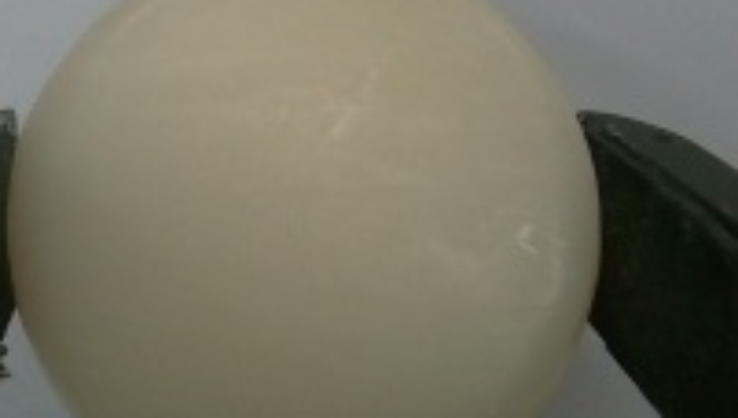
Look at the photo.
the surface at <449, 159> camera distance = 8.5 cm
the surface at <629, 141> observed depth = 9.3 cm
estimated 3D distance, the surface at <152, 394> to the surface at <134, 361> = 0.4 cm
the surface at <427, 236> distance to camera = 8.4 cm
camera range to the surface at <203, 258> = 8.2 cm
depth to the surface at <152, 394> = 8.3 cm
